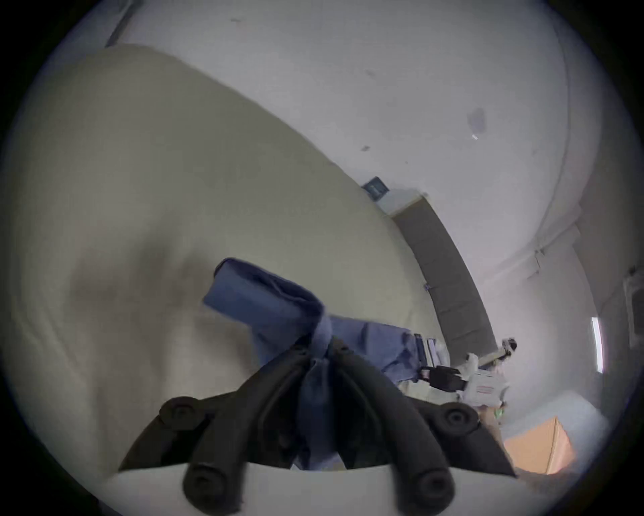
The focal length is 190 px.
Okay, the spot at (346, 386) versus the spot at (235, 163): which one's closer to the camera? Answer: The spot at (346, 386)
What is the distance between the camera and the spot at (279, 389)? Answer: 0.062 m
Please tell me the depth of the spot at (418, 237) as seen from the camera. Answer: 1.139 m
Now find how far the spot at (279, 389) is from the spot at (442, 139). Answer: 1.455 m
If you measured from the camera, how much farther would the spot at (442, 139) be than the spot at (162, 227)? Answer: 0.740 m
